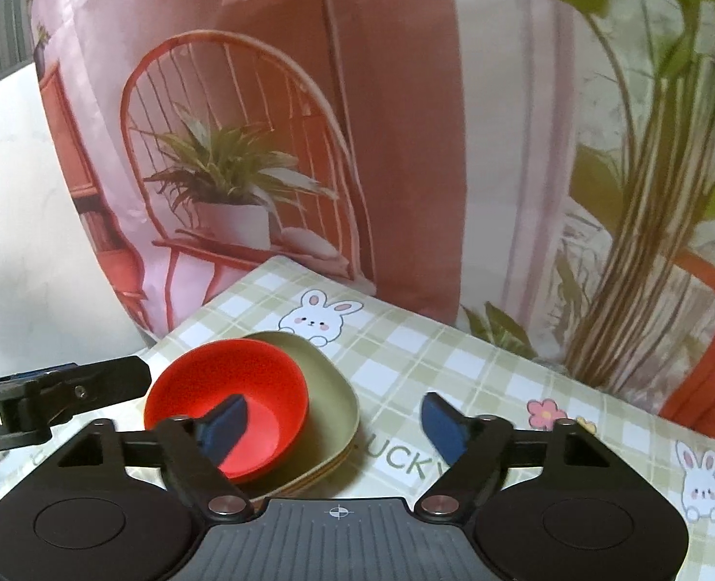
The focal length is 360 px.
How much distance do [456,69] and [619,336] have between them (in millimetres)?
299

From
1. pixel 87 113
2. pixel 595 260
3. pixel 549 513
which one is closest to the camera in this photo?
pixel 549 513

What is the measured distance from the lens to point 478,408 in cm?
30.4

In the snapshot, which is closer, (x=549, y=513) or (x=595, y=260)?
(x=549, y=513)

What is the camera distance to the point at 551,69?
205 mm

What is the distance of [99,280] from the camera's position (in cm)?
87.6

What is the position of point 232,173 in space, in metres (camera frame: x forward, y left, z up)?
(0.449, 0.166, 0.159)

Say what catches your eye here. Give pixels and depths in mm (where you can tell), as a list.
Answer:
- bowls [228, 392]
- table [448, 378]: 335 mm

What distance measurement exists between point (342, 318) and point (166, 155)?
36.5 centimetres

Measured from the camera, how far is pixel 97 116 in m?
0.46

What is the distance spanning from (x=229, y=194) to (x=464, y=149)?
1.098ft

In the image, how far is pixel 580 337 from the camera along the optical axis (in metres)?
0.34

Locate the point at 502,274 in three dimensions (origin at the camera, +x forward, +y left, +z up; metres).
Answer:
(0.356, -0.151, 0.018)

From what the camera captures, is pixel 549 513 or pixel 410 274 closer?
pixel 549 513

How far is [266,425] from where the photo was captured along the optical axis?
0.26 metres

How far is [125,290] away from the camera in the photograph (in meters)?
0.78

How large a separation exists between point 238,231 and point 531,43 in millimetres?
472

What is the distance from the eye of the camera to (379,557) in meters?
0.04
